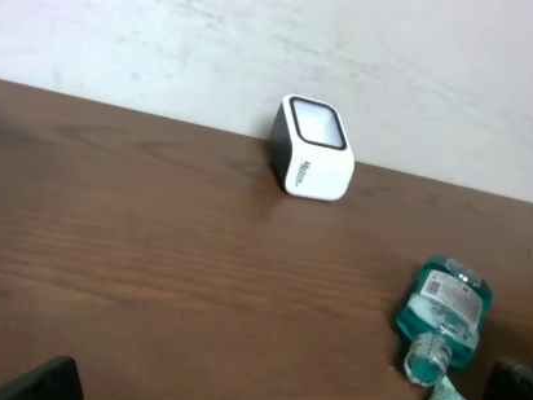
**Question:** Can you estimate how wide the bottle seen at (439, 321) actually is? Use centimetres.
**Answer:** 7 cm

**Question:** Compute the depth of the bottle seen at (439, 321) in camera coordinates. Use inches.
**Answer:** 14 in

